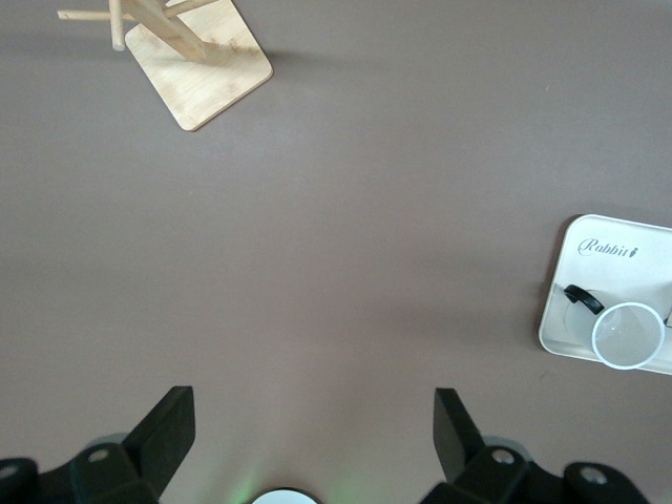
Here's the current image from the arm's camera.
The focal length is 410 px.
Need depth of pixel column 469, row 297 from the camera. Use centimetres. 63.0 centimetres.
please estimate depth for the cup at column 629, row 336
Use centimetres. 57.9 centimetres.
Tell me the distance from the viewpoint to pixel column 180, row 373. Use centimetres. 66.8 centimetres.
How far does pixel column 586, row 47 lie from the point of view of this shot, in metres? 0.567 metres.
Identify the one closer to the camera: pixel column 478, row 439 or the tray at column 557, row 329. Pixel column 478, row 439.
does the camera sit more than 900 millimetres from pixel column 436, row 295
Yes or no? No.
